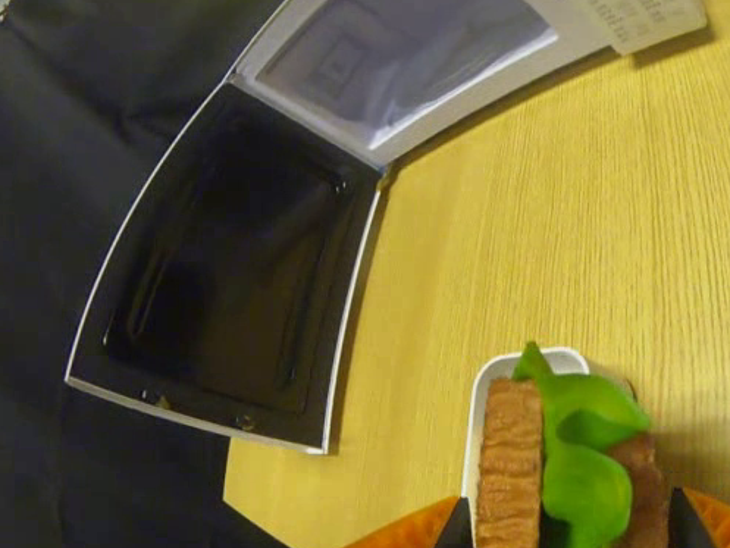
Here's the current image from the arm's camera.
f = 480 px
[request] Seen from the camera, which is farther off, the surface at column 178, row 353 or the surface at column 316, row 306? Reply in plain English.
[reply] Probably the surface at column 316, row 306.
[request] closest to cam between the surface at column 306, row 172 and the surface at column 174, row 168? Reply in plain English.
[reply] Going with the surface at column 174, row 168.
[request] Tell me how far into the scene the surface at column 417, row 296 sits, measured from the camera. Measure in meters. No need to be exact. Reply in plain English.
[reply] Looks like 0.39 metres.
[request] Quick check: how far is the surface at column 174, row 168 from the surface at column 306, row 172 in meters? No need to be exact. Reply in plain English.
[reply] I get 0.15 metres.
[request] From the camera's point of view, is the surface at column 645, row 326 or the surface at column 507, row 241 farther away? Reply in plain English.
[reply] That's the surface at column 507, row 241.
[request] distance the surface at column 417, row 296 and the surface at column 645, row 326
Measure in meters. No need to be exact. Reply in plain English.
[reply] About 0.21 metres apart.
